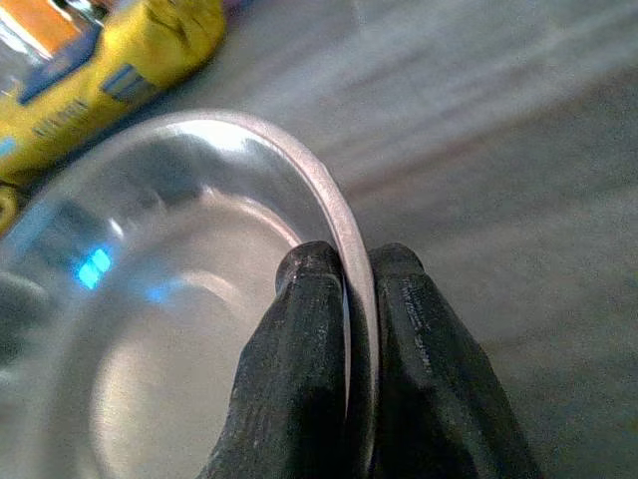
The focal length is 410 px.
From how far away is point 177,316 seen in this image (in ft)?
0.50

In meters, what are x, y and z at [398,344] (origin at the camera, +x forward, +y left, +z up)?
(0.064, -0.012, -0.017)

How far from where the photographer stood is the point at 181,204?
163 millimetres

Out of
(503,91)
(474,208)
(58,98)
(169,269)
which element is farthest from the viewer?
(58,98)

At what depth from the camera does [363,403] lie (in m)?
0.07

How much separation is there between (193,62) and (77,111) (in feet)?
0.33

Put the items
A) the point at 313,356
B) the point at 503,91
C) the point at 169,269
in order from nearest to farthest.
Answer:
1. the point at 313,356
2. the point at 503,91
3. the point at 169,269

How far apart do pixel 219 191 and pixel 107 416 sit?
0.09 meters

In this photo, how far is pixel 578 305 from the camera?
0.09 meters

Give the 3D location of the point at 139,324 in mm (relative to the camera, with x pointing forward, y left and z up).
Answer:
(160, 72, -35)

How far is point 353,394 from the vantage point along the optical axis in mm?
71

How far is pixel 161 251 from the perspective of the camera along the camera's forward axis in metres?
0.17

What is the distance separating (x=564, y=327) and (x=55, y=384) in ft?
0.57

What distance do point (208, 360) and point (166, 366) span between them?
2.1 centimetres

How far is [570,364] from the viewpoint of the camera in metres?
0.08

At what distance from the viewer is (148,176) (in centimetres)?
15.5

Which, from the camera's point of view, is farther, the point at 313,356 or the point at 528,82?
the point at 528,82

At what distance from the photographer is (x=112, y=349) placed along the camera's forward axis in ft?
0.52

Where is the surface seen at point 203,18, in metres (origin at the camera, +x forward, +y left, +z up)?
(0.345, 0.100, 0.185)

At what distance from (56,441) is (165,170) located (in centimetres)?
10.5

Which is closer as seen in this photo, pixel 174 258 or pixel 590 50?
pixel 590 50

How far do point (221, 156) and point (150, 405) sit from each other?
0.09 m

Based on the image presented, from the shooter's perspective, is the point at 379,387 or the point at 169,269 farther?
the point at 169,269
